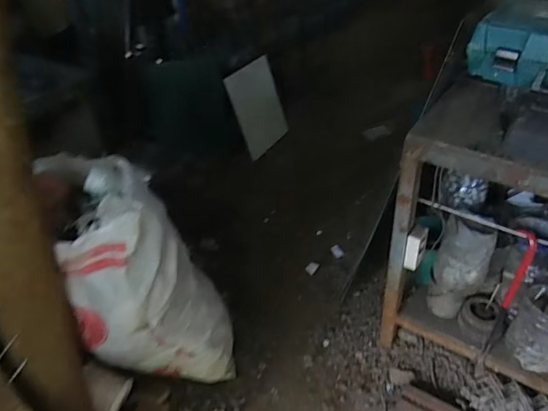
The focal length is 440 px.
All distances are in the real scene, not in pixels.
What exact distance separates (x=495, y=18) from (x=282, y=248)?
4.703 feet

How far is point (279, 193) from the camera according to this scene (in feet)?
7.96

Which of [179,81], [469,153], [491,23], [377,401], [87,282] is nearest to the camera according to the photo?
[491,23]

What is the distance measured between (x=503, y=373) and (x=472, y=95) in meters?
0.90

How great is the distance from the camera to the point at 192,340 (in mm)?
1491

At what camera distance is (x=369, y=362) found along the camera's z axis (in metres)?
1.61

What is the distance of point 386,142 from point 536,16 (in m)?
1.43

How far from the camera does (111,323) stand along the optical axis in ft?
4.11

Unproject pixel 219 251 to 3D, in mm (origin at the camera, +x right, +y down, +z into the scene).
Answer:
(-264, 227, 2189)

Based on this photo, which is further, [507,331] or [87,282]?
[507,331]

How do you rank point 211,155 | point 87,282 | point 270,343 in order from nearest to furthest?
1. point 87,282
2. point 270,343
3. point 211,155

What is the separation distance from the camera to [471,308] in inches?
57.71

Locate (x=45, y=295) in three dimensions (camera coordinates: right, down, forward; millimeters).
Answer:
(-567, 225, 1144)

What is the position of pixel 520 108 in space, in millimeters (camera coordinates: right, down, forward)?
(600, -235, 1023)

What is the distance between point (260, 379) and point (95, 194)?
2.863 feet

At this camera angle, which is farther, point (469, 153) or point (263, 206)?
point (263, 206)

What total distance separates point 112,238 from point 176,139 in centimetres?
141.8

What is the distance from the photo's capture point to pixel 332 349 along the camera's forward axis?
1.68 metres

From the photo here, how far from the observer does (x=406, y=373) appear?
154.7 centimetres

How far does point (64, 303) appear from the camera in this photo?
1.21 metres

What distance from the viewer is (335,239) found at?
215.7 centimetres

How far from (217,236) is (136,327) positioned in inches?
39.44

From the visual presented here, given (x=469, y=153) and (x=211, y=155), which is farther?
(x=211, y=155)
